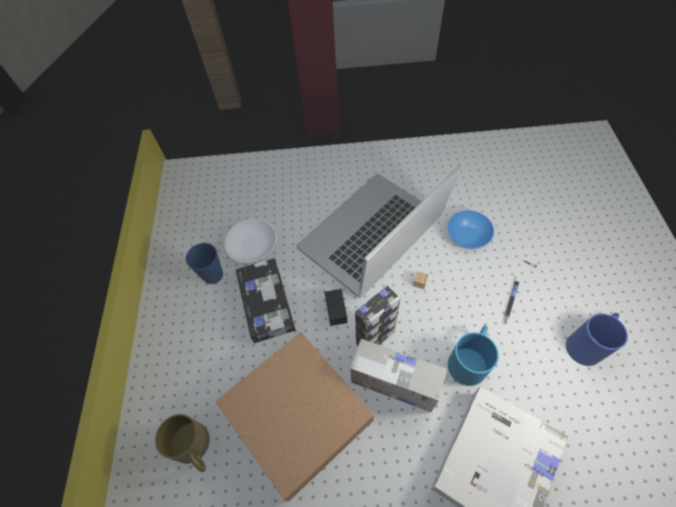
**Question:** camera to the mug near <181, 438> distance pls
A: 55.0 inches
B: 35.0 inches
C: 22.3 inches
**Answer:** B

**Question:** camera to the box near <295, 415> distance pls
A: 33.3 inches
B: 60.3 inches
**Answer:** A

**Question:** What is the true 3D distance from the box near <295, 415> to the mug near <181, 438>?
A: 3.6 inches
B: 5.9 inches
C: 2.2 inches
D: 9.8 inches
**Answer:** D

